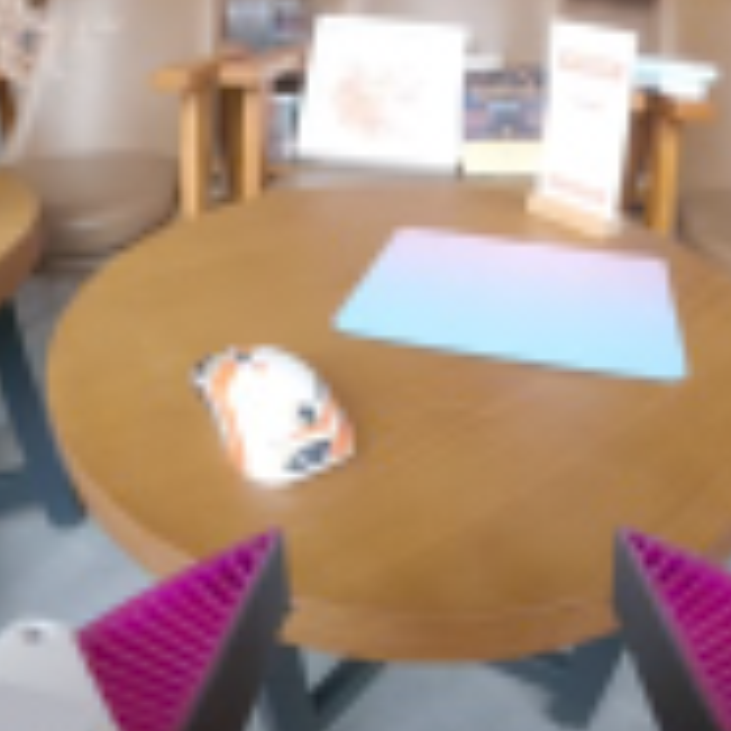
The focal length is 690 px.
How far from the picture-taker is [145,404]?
17.12 inches

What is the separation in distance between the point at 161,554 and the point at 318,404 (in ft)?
0.396

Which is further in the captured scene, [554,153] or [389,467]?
[554,153]

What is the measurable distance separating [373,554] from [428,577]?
0.030m

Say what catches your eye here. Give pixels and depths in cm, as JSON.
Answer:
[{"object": "white mouse", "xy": [279, 412], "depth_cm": 37.6}, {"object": "round wooden table", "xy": [428, 467], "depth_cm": 38.9}, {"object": "blue mat", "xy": [514, 310], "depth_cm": 53.6}]

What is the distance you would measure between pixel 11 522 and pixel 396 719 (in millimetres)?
665

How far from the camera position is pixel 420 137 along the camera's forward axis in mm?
1161

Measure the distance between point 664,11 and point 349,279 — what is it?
991mm

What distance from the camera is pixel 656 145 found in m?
0.932

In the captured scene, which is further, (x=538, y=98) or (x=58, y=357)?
(x=538, y=98)

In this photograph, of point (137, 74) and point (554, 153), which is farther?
point (137, 74)

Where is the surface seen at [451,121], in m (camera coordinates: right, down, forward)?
(0.148, -0.430, 1.158)

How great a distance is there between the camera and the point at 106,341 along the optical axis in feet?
1.639

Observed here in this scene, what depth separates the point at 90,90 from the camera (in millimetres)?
1276

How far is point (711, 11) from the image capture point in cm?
110.6

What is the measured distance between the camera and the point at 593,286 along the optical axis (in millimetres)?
570

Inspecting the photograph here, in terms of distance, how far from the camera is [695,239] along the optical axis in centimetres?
95.3

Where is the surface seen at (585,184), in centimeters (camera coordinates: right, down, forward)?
(22.8, -18.7, 67.4)
